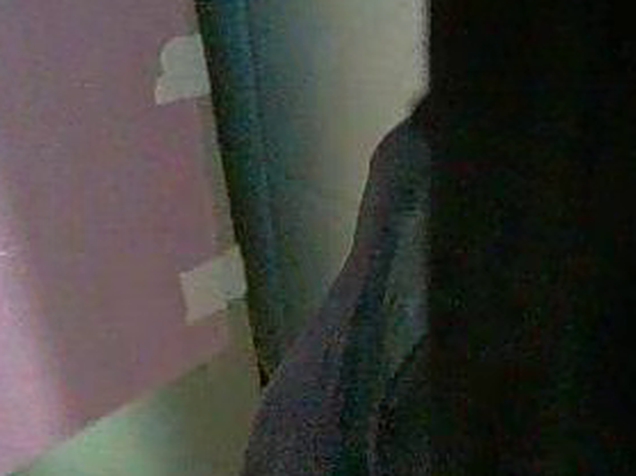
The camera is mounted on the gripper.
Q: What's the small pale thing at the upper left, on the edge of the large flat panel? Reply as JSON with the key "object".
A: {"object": "piece of tape"}
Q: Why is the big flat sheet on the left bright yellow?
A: The sheet isn't yellow; it's pink.
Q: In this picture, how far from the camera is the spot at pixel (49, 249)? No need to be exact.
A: roughly 21 inches
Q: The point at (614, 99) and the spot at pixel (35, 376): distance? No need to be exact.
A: roughly 21 inches
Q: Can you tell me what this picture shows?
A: It's a dim, grainy close-up of a flat sheet held by pieces of tape, beside a dark upright strip and a dark, fabric-like shape, with the far side lost in blackness.
